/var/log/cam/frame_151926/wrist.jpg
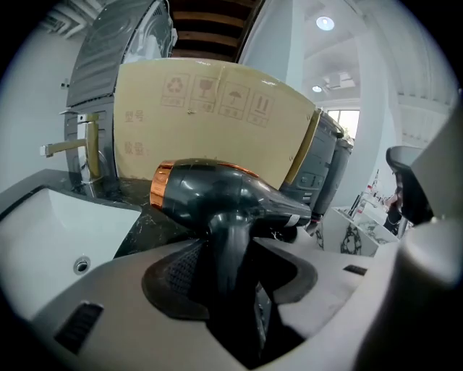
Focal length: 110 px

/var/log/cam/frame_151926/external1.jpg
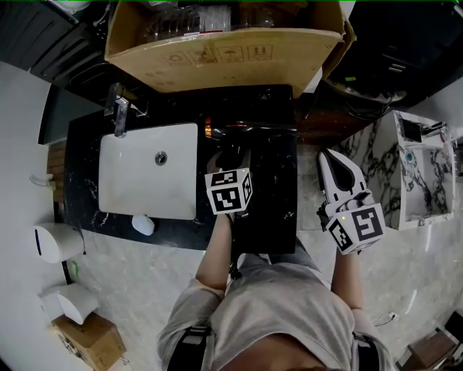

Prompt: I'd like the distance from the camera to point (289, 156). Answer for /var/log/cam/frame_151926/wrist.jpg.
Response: 28.9 centimetres

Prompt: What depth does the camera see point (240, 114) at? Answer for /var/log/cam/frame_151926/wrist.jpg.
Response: 20.6 centimetres

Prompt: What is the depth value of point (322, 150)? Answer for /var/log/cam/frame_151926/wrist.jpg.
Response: 67.0 centimetres

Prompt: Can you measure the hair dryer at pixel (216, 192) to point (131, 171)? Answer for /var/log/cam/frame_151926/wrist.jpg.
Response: 29.9 centimetres

